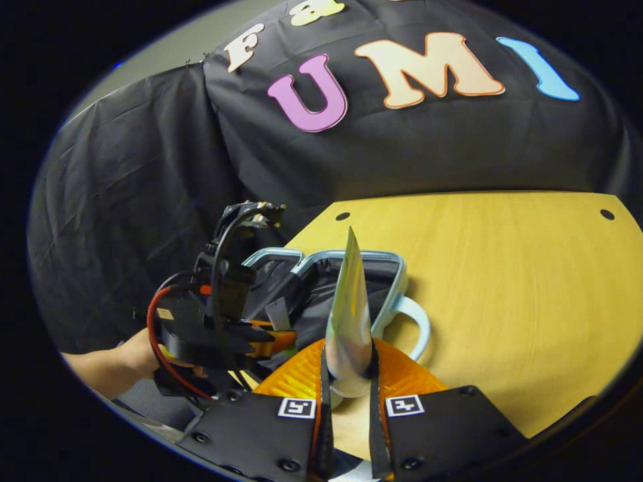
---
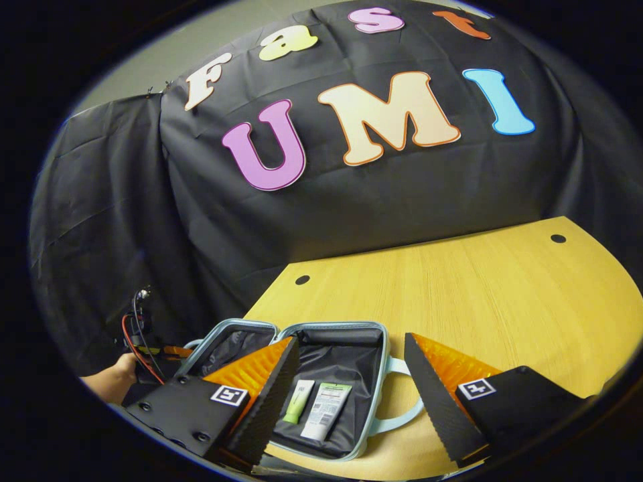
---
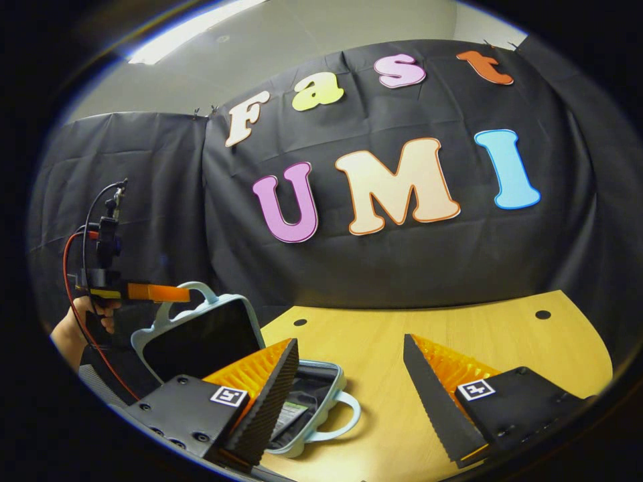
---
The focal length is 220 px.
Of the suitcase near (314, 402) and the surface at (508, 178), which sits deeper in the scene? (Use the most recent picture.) The more distant is the surface at (508, 178).
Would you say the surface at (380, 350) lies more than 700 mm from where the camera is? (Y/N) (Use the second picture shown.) N
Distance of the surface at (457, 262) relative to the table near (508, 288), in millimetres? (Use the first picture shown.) That's roughly 128 mm.
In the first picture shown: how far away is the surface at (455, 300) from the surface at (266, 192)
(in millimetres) Approximately 919 mm.
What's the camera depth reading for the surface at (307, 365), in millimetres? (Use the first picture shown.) 103 mm or so.
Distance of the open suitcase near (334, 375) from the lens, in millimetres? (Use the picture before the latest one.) About 351 mm from the camera.
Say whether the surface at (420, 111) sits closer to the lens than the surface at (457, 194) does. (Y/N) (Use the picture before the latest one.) Y
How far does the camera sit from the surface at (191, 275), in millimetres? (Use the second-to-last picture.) Somewhere near 856 mm.
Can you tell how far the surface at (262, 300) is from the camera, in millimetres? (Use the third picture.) It's about 969 mm away.
